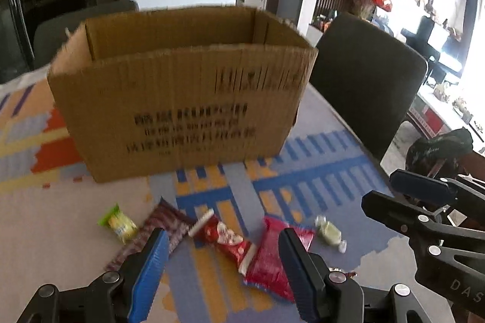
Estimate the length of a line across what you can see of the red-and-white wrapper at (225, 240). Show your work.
Real size ≈ 5.4 cm
Opposite edges: (198, 220), (245, 255)
Size in pixels = √((245 − 198)² + (255 − 220)²) = 59 px
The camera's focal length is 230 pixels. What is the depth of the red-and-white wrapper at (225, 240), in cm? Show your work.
Distance from the camera = focal length × real size ÷ size in pixels = 230 × 5.4 ÷ 59 = 21.1 cm
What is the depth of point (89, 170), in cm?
22.4
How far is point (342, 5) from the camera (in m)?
1.79
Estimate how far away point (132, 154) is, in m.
0.22
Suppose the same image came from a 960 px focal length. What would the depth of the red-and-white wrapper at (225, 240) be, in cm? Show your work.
Distance from the camera = focal length × real size ÷ size in pixels = 960 × 5.4 ÷ 59 = 87.9 cm
